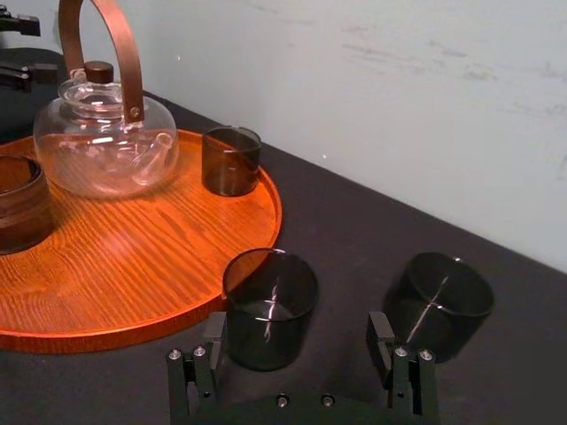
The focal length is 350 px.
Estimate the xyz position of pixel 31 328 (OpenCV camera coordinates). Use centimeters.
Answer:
(-17.4, 7.6, 23.7)

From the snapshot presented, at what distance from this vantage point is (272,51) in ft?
1.58

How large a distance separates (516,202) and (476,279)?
0.18 meters

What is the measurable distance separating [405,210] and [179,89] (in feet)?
1.43

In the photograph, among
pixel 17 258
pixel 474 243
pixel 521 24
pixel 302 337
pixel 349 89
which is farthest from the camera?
pixel 349 89

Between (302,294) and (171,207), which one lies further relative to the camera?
(171,207)

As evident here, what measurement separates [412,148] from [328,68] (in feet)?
0.49

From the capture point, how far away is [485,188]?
40.9 centimetres

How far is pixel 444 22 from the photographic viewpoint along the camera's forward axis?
1.183 feet

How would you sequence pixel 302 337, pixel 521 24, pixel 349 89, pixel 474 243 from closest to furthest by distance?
pixel 302 337
pixel 521 24
pixel 474 243
pixel 349 89

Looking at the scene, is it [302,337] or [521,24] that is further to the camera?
[521,24]

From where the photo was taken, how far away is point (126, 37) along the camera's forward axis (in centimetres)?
29.1

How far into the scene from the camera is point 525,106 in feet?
1.17

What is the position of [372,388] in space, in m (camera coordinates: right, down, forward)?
(0.061, 0.120, 0.243)

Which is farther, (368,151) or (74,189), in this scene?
(368,151)

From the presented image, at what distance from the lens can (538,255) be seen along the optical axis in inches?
16.05

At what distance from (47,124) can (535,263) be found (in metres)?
0.54

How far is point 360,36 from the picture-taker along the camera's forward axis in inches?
16.21

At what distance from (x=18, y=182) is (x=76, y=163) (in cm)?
5.1

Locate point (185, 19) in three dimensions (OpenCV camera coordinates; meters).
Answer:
(-0.156, -0.310, 0.541)

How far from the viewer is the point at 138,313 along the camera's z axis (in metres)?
0.26

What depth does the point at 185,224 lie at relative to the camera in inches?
13.78

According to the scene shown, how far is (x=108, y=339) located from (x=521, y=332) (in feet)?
1.10
